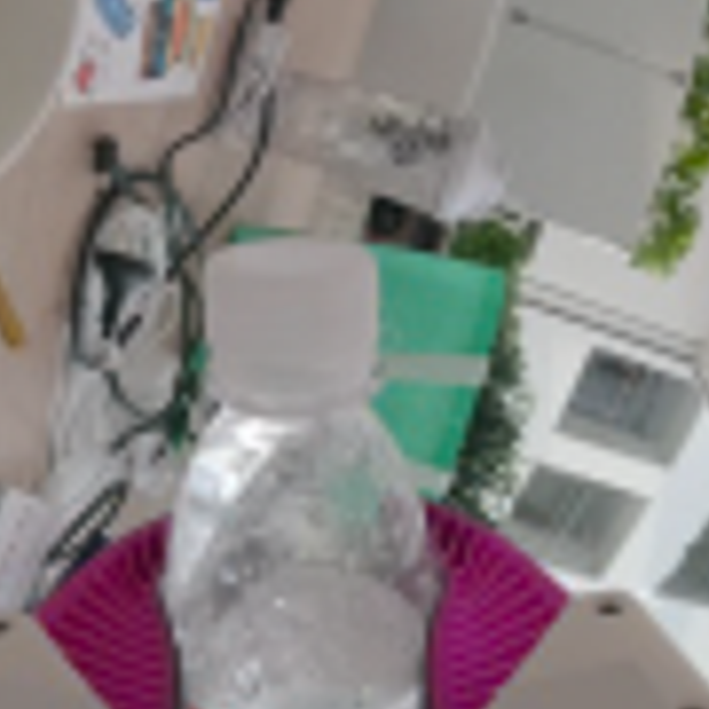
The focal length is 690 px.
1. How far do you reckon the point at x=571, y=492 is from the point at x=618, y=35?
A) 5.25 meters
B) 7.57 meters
A)
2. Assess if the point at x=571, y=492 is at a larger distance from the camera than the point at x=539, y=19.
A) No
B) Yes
B)
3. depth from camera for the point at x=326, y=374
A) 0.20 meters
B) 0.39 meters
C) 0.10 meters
C)
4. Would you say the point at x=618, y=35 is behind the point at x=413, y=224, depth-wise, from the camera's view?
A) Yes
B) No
B)
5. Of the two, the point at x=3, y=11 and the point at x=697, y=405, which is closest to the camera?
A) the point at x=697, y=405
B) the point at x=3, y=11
B)
